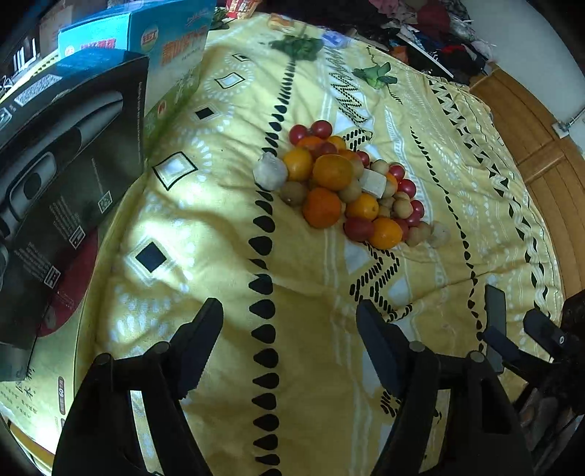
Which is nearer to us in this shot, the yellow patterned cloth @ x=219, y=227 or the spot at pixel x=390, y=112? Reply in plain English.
the yellow patterned cloth @ x=219, y=227

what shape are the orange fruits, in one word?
round

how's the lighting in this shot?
fairly bright, with soft shadows

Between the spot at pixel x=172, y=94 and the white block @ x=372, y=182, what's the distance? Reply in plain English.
Estimated: 23.9 centimetres.

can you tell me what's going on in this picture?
a robot gripper is held over a yellow patterned cloth with a pile of small orange, red and brown produce on it, next to a big black and blue box.

